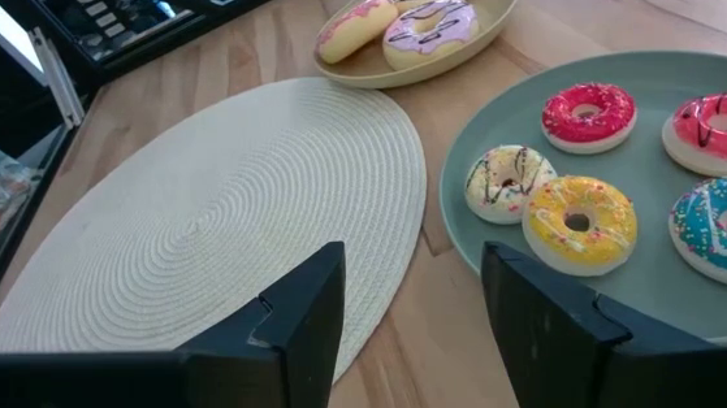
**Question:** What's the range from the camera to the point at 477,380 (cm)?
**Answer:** Close to 17.9 cm.

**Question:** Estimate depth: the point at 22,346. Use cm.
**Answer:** The depth is 31.3 cm.

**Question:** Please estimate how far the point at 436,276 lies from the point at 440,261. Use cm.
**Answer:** Around 0.9 cm, point to point.

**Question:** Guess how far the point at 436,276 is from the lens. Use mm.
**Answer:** Roughly 221 mm from the viewpoint.

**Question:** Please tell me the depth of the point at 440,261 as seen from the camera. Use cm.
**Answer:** About 22.5 cm from the camera.

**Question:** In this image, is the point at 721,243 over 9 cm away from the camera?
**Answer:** Yes.

